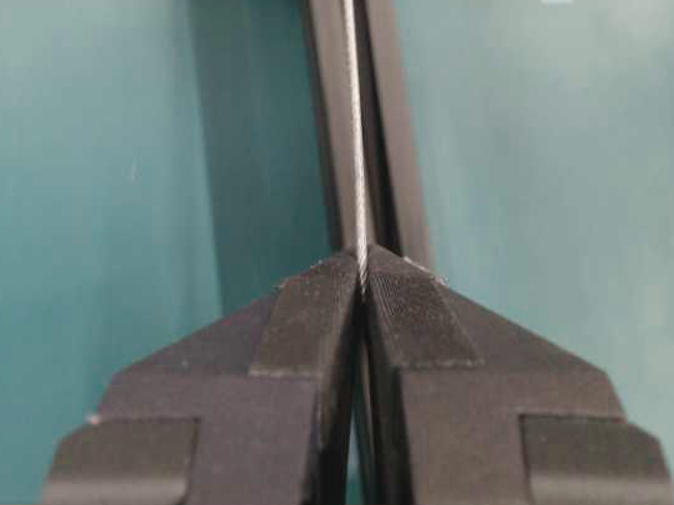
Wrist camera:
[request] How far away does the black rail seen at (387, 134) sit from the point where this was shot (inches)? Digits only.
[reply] 6.9
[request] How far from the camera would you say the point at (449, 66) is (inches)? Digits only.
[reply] 8.7
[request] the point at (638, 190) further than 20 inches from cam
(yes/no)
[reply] No
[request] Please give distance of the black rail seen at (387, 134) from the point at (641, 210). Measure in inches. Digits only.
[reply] 3.4
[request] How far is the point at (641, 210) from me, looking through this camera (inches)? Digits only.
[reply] 8.6
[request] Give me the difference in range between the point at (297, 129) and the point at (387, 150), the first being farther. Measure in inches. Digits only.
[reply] 1.4
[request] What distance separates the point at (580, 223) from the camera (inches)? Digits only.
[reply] 8.5
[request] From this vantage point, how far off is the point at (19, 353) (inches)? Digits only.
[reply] 4.2
